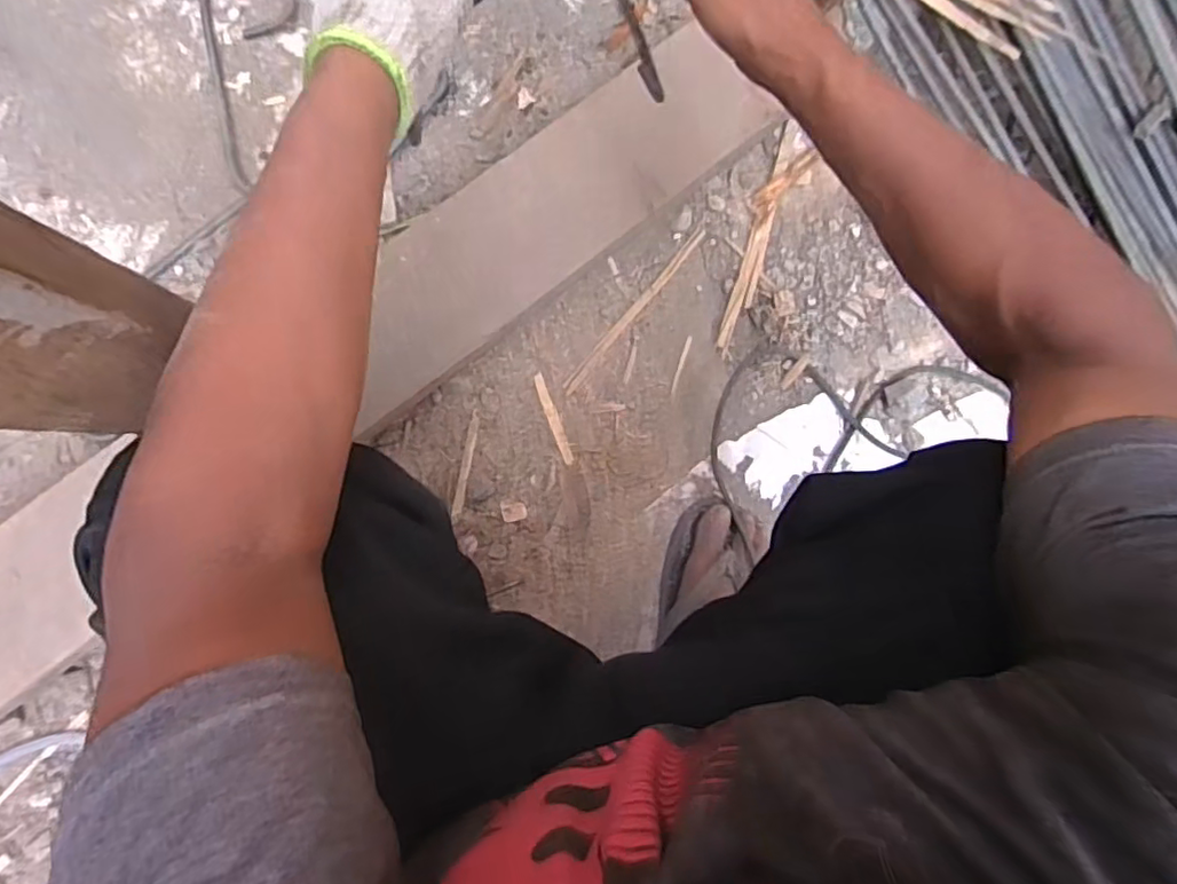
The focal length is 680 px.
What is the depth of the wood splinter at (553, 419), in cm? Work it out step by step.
Opposite edges: (536, 373), (570, 466)
Real size ~ 9.7 cm
Apparent size = sqrt((570 - 536)**2 + (466 - 373)**2) = 99 px
Depth = focal length * real size / apparent size = 680 * 9.7 / 99 = 66.6 cm
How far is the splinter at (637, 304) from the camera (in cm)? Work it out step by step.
Opposite edges: (704, 228), (565, 395)
Real size ~ 21.8 cm
Apparent size = sqrt((704 - 565)**2 + (395 - 228)**2) = 217 px
Depth = focal length * real size / apparent size = 680 * 21.8 / 217 = 68.3 cm
